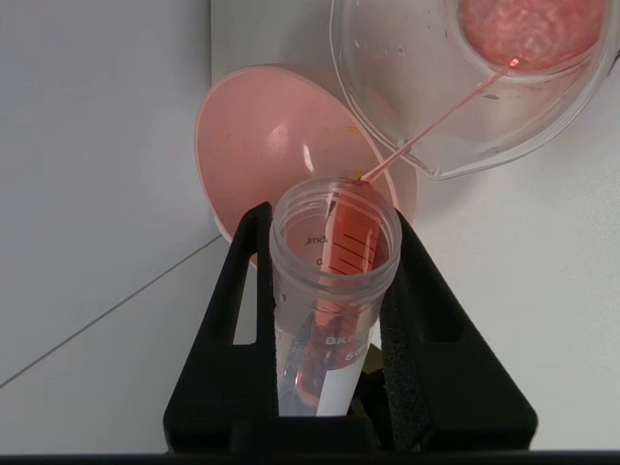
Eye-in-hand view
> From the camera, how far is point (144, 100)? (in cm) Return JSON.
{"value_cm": 29.4}
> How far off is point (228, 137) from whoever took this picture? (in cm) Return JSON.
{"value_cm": 27.9}
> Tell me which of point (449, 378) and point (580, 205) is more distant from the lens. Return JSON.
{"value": "point (580, 205)"}
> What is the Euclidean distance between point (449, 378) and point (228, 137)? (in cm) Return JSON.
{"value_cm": 23.9}
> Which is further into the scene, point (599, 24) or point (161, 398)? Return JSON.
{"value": "point (161, 398)"}
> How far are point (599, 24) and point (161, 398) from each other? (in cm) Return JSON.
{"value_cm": 57.1}
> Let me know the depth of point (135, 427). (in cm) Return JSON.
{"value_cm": 52.2}
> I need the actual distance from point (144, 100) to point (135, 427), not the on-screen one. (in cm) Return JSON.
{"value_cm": 42.7}
